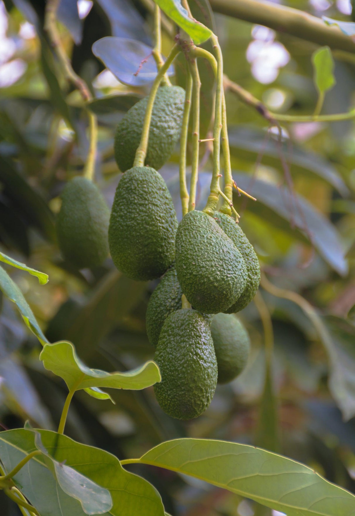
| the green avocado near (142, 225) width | 5.8 centimetres |
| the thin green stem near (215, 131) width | 0.5 centimetres |
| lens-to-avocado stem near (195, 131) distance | 67.3 centimetres |
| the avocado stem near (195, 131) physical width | 0.5 centimetres |
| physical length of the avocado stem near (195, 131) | 13.4 centimetres |
